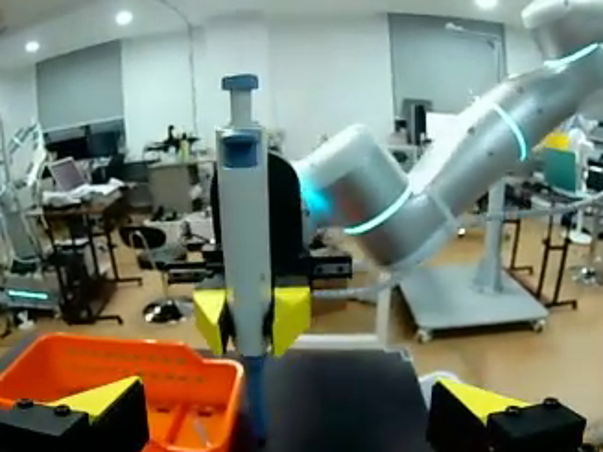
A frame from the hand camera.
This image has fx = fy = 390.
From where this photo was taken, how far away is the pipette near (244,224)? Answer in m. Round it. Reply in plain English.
Close to 0.2 m.
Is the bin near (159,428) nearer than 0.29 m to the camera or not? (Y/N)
N
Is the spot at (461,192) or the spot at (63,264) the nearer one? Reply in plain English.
The spot at (461,192) is closer.
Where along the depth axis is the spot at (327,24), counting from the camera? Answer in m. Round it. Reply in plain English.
I'd estimate 4.6 m.
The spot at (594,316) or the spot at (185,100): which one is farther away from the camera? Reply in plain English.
The spot at (185,100).
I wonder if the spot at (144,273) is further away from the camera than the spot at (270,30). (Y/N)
N
